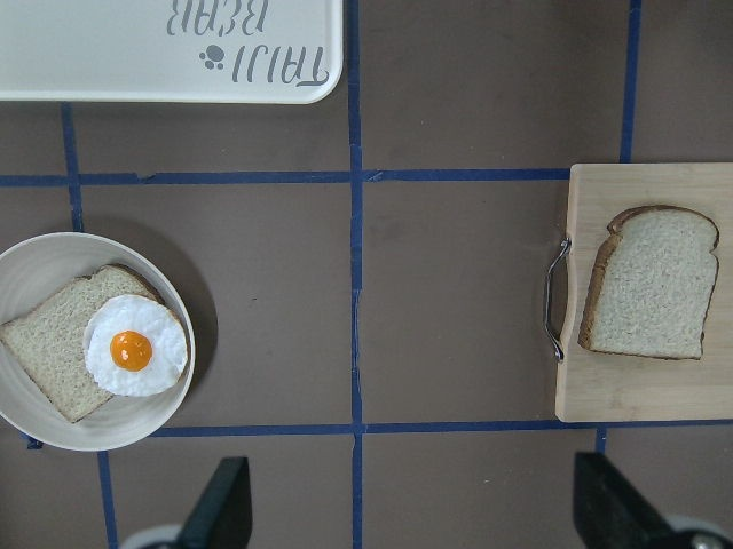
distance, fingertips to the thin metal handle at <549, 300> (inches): 14.5
